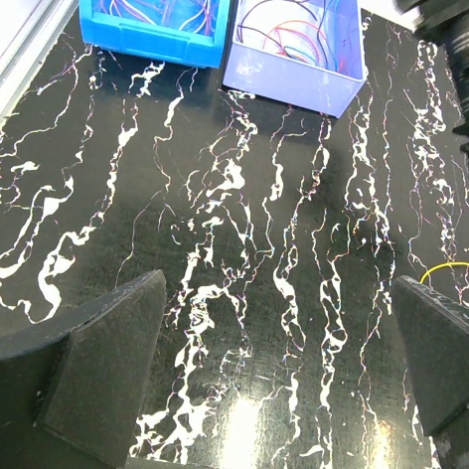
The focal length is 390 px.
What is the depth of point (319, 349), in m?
0.401
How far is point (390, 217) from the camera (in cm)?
50.0
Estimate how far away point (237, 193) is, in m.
0.442
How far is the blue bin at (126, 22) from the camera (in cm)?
41.4
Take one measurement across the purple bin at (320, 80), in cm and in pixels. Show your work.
Actual size ≈ 18.3 cm
Edge pixels: (234, 32), (363, 58)
Size in the image = √((363 - 234)² + (58 - 32)²) = 132 px
